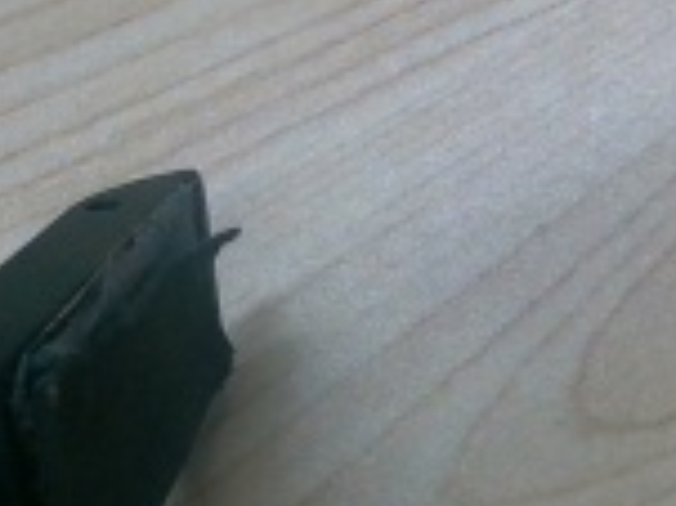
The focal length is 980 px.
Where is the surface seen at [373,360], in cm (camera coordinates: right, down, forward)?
(0.4, 1.2, 10.6)

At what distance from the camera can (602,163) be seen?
0.361ft

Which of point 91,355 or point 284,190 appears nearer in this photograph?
point 91,355

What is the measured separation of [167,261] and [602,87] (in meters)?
0.057

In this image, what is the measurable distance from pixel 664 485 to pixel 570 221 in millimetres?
31

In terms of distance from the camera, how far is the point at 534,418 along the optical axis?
100mm

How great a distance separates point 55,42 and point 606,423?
0.082 m

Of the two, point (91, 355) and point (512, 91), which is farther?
point (512, 91)

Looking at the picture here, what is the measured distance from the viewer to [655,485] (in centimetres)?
9.5

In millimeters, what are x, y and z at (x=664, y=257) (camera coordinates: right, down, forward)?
(36, 0, 104)

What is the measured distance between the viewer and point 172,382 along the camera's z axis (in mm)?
87

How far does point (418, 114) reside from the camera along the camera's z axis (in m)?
0.117

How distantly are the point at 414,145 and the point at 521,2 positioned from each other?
0.080ft

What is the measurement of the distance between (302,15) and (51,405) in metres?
0.071

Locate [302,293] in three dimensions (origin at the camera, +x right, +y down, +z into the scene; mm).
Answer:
(-3, 4, 110)

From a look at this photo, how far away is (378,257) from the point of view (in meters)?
0.110

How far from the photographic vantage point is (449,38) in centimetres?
12.0

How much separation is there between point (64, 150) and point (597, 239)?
64 mm

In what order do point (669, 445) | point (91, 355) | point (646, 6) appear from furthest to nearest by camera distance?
point (646, 6) > point (669, 445) > point (91, 355)

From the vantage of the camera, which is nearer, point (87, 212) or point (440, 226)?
point (87, 212)

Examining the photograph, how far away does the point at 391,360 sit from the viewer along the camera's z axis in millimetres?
106

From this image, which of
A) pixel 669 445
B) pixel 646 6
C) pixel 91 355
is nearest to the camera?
pixel 91 355

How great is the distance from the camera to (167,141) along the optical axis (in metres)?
0.121
